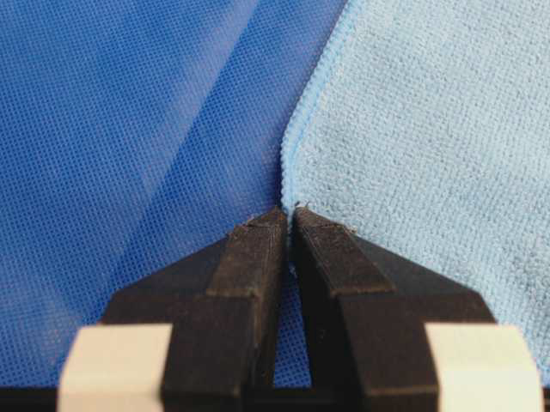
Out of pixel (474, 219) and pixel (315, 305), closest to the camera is pixel (315, 305).
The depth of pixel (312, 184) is 16.4cm.
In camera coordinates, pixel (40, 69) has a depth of 17.2cm.
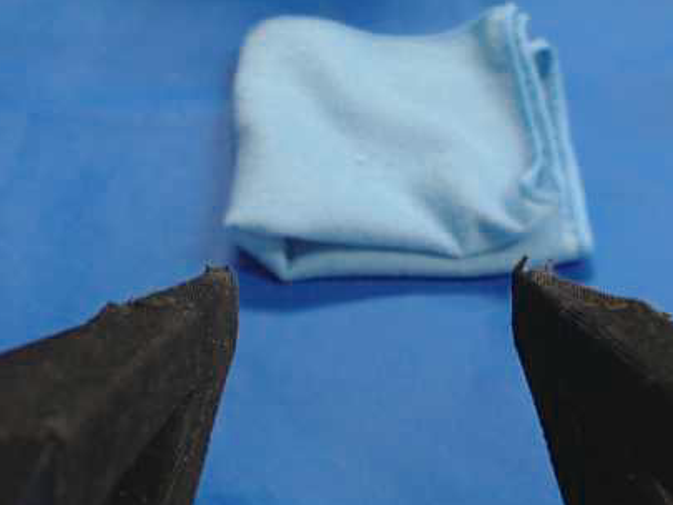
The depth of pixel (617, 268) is 41.3cm.
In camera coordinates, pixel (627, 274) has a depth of 41.0cm.
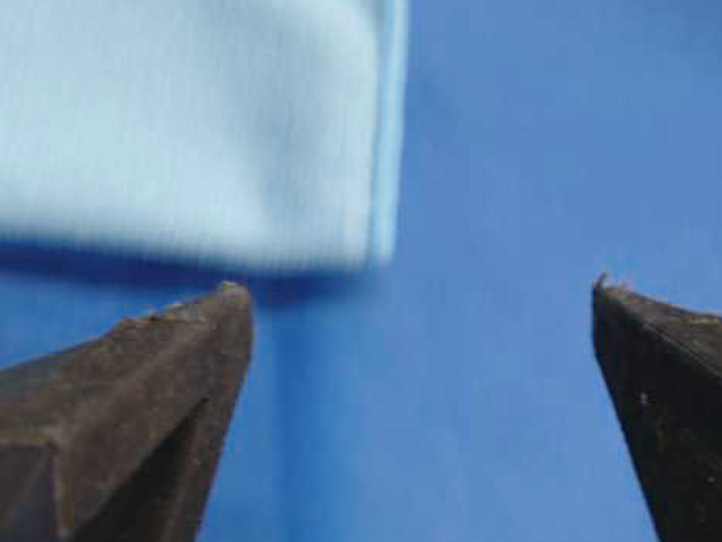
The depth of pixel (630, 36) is 25.3cm.
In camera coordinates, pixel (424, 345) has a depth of 23.3cm.
